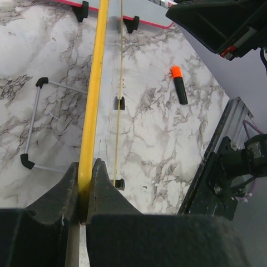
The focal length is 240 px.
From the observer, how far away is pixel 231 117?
78.5cm

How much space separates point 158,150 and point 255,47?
28.2 centimetres

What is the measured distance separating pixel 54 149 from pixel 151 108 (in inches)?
10.53

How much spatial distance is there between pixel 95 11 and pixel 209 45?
33.3cm

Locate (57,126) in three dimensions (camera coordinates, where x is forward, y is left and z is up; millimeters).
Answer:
(380, 124, 11)

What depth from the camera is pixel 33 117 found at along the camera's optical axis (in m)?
0.355

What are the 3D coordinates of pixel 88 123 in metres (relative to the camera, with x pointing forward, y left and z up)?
(0.122, 0.023, 0.005)

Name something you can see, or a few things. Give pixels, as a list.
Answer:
- wire stand (32, 125)

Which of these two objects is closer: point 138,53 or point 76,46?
point 76,46

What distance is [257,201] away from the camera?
0.721m

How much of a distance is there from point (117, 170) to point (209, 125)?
0.366 meters

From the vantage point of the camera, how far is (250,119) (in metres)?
0.881

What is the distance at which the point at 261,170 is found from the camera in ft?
1.846

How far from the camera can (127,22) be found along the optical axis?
0.593 metres

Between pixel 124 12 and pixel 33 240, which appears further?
pixel 124 12

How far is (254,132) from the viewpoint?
0.872 m

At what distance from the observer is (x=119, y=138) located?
1.520ft

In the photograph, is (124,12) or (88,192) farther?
(124,12)
